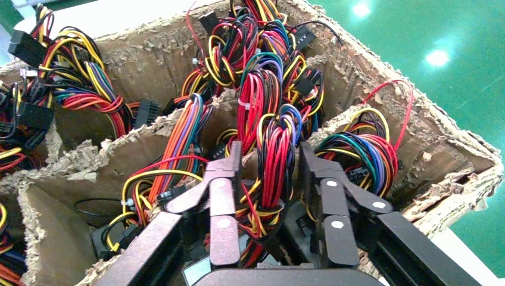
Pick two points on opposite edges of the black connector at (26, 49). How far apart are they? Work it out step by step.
True size ~ 1.6 cm
Edges: (20, 59), (33, 38)
Apparent size = sqrt((33 - 20)**2 + (59 - 38)**2) = 25 px
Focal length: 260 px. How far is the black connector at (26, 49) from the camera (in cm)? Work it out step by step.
Distance from the camera = focal length * true size / apparent size = 260 * 1.6 / 25 = 16.6 cm
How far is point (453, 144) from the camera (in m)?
0.167
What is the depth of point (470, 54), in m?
1.464
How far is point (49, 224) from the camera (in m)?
0.177
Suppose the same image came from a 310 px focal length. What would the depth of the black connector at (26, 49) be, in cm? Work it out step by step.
Distance from the camera = focal length * true size / apparent size = 310 * 1.6 / 25 = 19.8 cm
